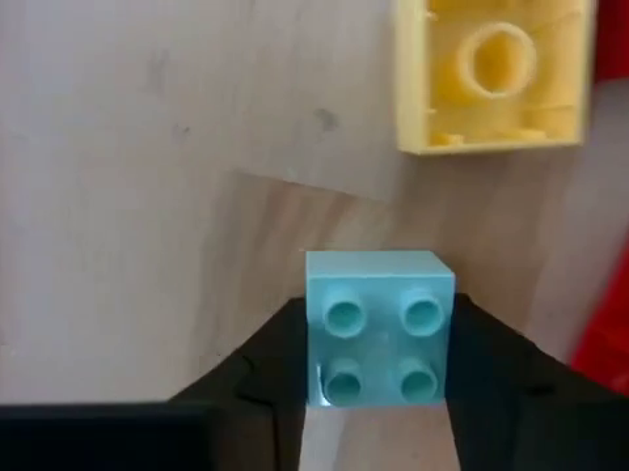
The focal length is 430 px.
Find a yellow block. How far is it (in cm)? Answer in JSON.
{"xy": [492, 54], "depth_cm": 7.7}
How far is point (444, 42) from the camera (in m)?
0.075
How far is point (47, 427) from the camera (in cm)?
3.6
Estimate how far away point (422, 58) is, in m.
0.075
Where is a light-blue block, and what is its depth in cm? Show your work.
Pixel: (379, 295)
Endpoints: (308, 329), (448, 329)
Size in pixels = 448 - 308 = 140 px
Actual size ≈ 2.9 cm
Depth = focal length × actual size / size in pixels = 430 × 2.9 / 140 = 8.9 cm
